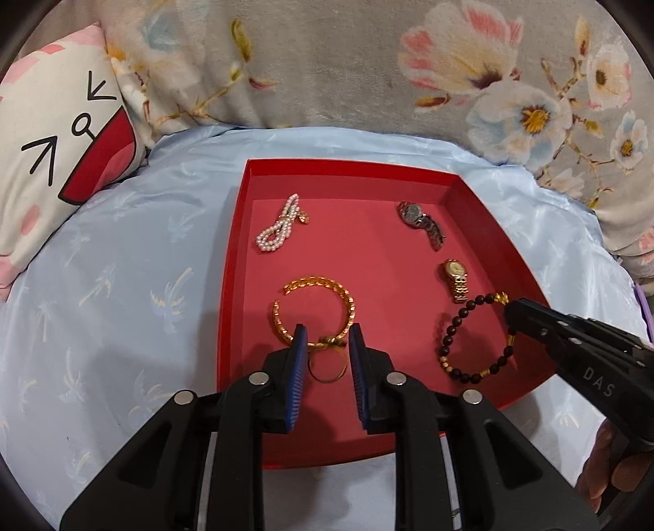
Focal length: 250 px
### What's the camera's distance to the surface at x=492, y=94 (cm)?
25.8

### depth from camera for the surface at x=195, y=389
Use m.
0.130

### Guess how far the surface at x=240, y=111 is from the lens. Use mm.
329

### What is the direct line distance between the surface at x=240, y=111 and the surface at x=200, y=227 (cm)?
23.6

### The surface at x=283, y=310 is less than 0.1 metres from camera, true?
Nope

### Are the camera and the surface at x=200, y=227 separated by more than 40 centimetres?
Nope

